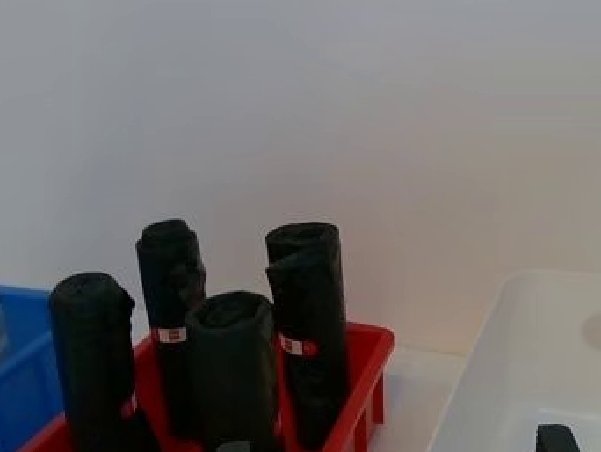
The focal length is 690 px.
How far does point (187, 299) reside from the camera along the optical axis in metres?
0.46

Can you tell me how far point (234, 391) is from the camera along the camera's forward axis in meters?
0.35

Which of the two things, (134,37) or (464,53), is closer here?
(464,53)

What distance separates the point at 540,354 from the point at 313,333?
0.17 meters

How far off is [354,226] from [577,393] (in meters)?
0.23

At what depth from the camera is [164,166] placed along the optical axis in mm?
645

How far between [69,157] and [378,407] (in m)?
0.38

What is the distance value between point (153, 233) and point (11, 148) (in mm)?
311

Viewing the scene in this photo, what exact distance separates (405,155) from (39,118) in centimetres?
35.1

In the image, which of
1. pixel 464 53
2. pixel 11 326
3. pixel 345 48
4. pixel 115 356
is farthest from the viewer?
pixel 11 326

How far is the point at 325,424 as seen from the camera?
18.32 inches

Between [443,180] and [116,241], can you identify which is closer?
[443,180]

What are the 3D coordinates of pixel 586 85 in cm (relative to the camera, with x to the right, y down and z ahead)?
(20.6, -10.2, 48.0)

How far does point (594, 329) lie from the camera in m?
0.47

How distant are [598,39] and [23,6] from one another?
48.4cm

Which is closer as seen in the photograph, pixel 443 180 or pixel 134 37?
pixel 443 180

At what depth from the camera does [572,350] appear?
0.48 metres

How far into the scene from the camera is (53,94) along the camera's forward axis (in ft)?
2.17

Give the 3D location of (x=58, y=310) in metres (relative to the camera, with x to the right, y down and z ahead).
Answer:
(-0.124, 0.044, 0.373)

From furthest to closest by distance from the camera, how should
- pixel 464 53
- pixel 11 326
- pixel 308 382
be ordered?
pixel 11 326 → pixel 464 53 → pixel 308 382

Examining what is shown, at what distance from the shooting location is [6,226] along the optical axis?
74.6 centimetres

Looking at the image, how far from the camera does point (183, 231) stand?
1.536 feet

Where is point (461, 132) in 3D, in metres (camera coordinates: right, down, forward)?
(0.125, -0.072, 0.529)
